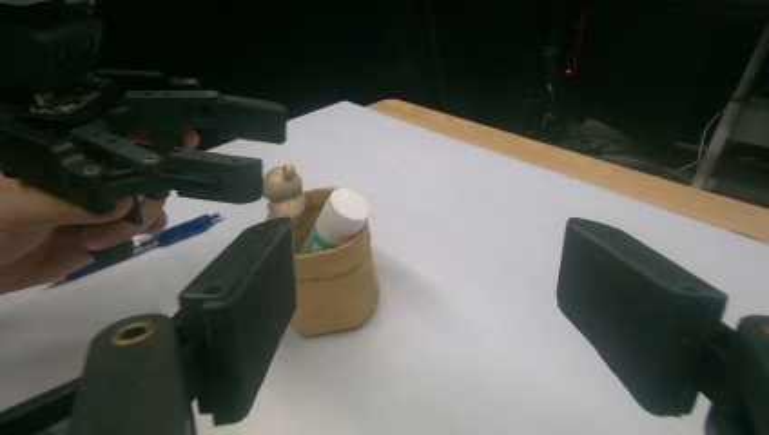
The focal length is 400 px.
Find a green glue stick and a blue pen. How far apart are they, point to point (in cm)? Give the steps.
Green glue stick: pixel (343, 218), depth ≈ 22.5 cm
Blue pen: pixel (196, 225), depth ≈ 38.3 cm
Gap in the image plane ≈ 16.0 cm
Depth gap = 38.3 - 22.5 = 15.8 cm
Total distance = √(gap in the image plane² + depth gap²) = √(16.0² + 15.8²) = 22.5 cm
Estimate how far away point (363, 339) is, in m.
0.270
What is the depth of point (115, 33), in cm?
81.4
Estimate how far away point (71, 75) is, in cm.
20.0
